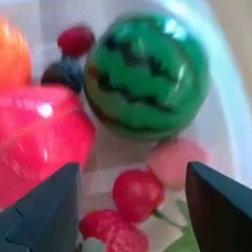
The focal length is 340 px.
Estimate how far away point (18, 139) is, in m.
0.137
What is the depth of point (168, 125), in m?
0.148
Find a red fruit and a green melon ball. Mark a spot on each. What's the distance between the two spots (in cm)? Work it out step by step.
Red fruit: at (26, 139), depth ~ 13.8 cm
Green melon ball: at (146, 76), depth ~ 13.9 cm
Gap in the image plane ~ 5.5 cm
Depth gap = 13.9 - 13.8 = 0.1 cm
Straight-line distance = sqrt(gap in the image plane**2 + depth gap**2) = sqrt(5.5**2 + 0.1**2) = 5.5 cm
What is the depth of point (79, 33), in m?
0.199
